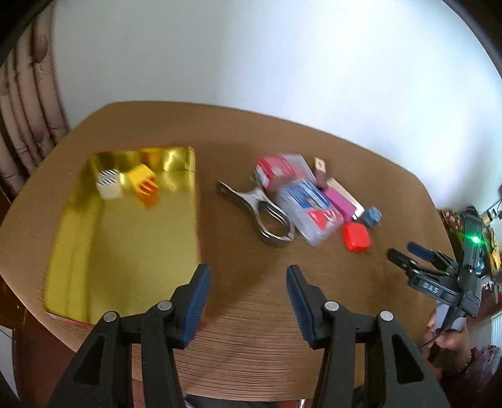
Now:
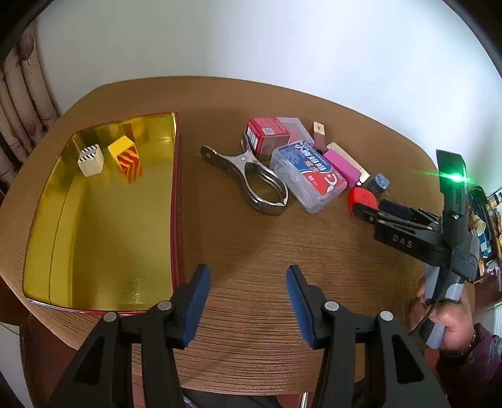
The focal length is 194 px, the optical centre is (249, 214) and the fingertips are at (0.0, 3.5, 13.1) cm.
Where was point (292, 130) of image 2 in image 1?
[297, 168]
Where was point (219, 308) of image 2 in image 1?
[225, 325]
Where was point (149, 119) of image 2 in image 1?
[166, 150]
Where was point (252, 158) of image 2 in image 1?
[261, 196]
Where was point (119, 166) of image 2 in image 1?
[138, 193]
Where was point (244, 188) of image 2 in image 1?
[255, 222]
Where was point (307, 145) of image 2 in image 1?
[309, 183]
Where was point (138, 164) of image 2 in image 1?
[156, 193]
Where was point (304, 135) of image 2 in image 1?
[307, 172]
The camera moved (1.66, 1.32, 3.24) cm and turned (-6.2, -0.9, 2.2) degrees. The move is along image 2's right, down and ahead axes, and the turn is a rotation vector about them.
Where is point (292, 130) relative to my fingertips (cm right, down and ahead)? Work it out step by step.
Match in image 1: (297, 168)
Lens distortion: too large to triangulate
Estimated depth ≈ 27.5 cm
Right of the camera ≈ 6.8 cm
Down from the camera ≈ -13.0 cm
From the fingertips = (right, down, depth) - fingertips = (6.8, -13.0, 27.5) - (0.0, 3.5, 13.1) = (6.8, -16.5, 14.4) cm
Would closing now pinch that exact spot? no
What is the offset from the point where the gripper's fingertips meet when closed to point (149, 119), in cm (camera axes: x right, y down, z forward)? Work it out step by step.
Match in image 1: (166, 150)
Lens distortion: too large to triangulate
Estimated depth ≈ 22.0 cm
Right of the camera ≈ -13.9 cm
Down from the camera ≈ -13.2 cm
From the fingertips = (right, down, depth) - fingertips = (-13.9, -13.2, 22.0) - (0.0, 3.5, 13.1) = (-13.9, -16.7, 8.9) cm
Would closing now pinch that exact spot? no
